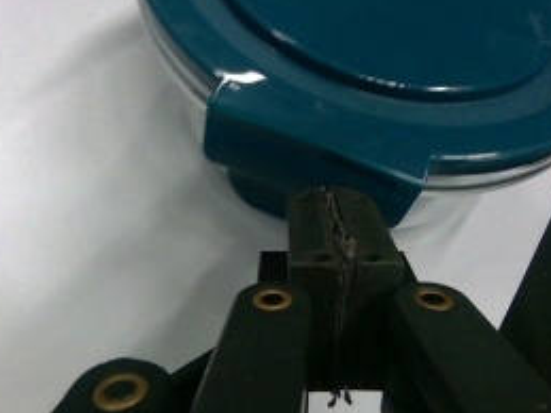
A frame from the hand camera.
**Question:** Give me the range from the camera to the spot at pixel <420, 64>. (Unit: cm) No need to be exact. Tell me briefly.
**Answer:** The spot at pixel <420, 64> sits 11 cm from the camera.

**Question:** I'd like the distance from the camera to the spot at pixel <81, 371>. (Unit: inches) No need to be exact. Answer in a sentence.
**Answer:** Seen from the camera, the spot at pixel <81, 371> lies at a depth of 5 in.

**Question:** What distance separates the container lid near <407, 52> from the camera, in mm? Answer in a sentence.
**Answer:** The range from the camera to the container lid near <407, 52> is 116 mm.

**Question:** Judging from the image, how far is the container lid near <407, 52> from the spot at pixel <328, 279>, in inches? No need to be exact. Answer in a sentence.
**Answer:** The straight-line distance between the container lid near <407, 52> and the spot at pixel <328, 279> is 3 in.

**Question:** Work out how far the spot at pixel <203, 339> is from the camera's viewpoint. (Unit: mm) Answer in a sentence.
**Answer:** The spot at pixel <203, 339> lies at roughly 141 mm from the camera.

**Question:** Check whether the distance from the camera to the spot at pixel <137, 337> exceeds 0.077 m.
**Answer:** yes

